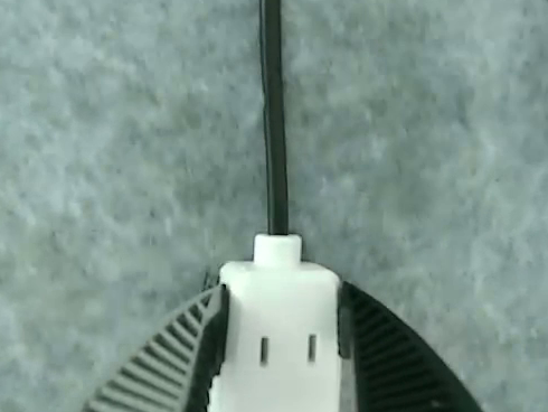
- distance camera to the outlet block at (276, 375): 4.5 in
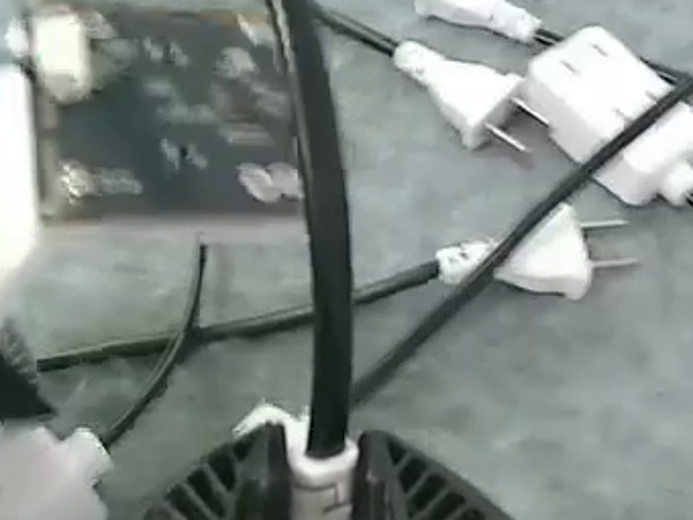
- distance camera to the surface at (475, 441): 9.0 in
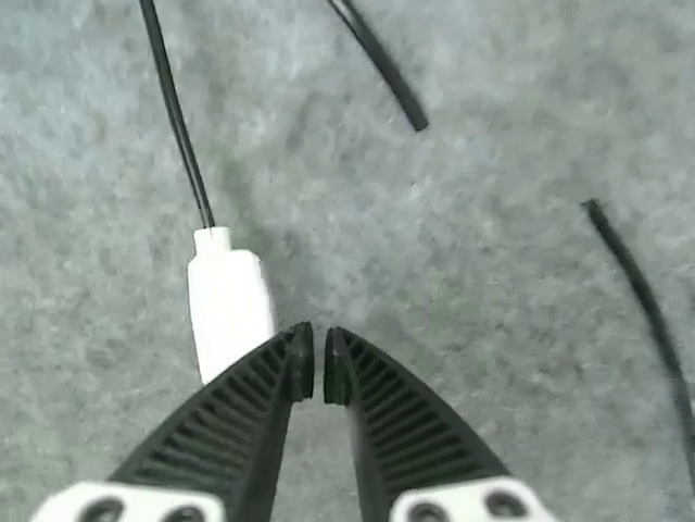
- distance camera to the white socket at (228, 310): 5.4 in
